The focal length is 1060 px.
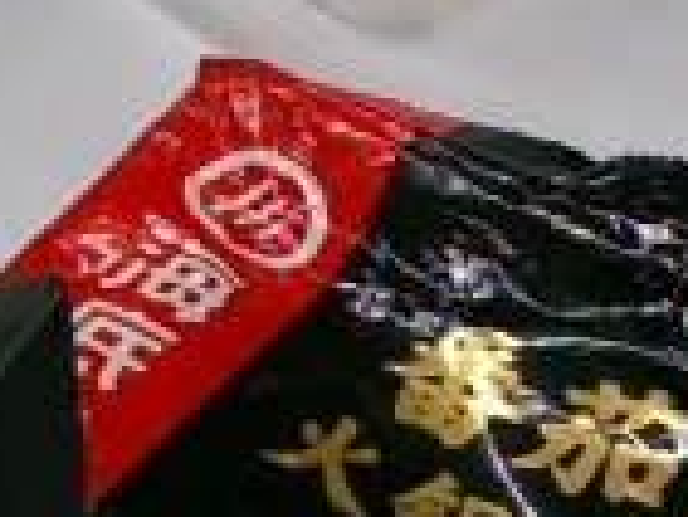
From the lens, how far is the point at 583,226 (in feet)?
0.61

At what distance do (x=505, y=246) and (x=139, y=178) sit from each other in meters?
0.07

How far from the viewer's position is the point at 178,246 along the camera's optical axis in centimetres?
17.8

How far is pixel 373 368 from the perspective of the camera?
0.17 metres

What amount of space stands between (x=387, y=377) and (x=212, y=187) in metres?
0.05

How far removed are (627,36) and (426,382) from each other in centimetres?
14.9

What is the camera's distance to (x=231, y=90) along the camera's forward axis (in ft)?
0.67

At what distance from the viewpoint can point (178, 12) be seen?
27.3cm

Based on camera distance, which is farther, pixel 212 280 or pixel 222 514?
pixel 212 280

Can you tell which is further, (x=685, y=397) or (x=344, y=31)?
(x=344, y=31)

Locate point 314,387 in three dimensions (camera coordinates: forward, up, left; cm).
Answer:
(16.6, -2.0, 0.4)

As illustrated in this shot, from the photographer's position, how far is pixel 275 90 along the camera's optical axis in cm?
20.6

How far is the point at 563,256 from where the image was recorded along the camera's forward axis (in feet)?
0.60

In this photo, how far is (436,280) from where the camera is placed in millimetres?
185

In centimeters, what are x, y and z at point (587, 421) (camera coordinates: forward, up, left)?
(16.5, -2.6, -3.8)

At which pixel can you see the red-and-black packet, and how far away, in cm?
(490, 475), 16.1 cm
